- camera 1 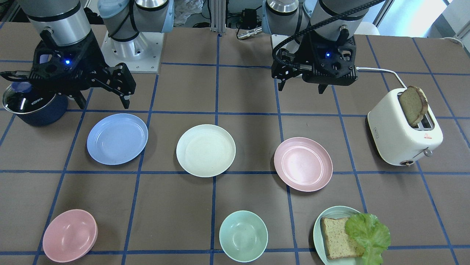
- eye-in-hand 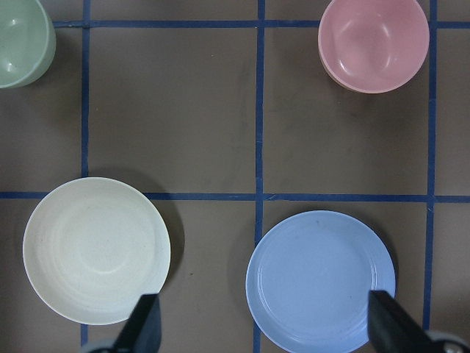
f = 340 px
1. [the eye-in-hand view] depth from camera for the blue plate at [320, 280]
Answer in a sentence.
The distance between the lens and the blue plate at [320, 280] is 48.0 centimeters.
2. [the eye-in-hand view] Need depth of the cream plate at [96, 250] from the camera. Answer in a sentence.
The image puts the cream plate at [96, 250] at a depth of 47.7 centimeters.
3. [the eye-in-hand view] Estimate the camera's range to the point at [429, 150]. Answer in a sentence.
The camera is separated from the point at [429, 150] by 47.6 centimeters.
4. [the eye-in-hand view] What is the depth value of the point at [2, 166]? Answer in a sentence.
The scene depth at the point at [2, 166] is 48.7 centimeters.
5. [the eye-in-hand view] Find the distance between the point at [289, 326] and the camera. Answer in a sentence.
The camera sees the point at [289, 326] at a depth of 48.0 centimeters.
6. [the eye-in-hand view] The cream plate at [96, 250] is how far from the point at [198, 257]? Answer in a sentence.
Measured in 3D, the distance from the point at [198, 257] to the cream plate at [96, 250] is 14.2 centimeters.
